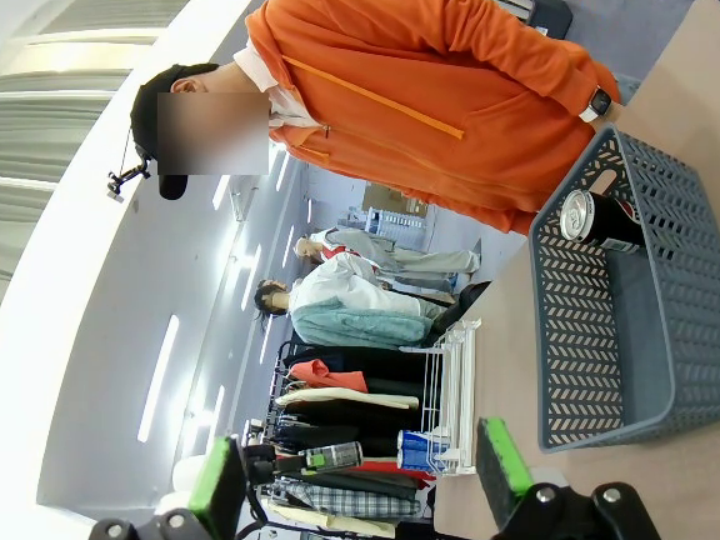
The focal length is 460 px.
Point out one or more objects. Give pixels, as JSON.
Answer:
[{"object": "basket", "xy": [669, 348]}]

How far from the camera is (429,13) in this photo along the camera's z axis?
1.974 ft

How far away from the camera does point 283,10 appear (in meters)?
0.642

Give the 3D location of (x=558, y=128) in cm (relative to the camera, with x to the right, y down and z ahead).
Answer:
(33.0, -23.9, 69.0)

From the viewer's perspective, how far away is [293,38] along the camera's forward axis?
0.656 m

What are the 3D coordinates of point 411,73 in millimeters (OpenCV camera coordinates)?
(80, -306, 663)

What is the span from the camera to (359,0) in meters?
0.614

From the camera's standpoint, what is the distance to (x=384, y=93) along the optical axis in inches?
26.88

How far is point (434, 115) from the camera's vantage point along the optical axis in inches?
27.45

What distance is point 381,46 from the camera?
2.148 ft

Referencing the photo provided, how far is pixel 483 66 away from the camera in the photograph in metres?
0.671

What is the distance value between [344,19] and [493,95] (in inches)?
10.38
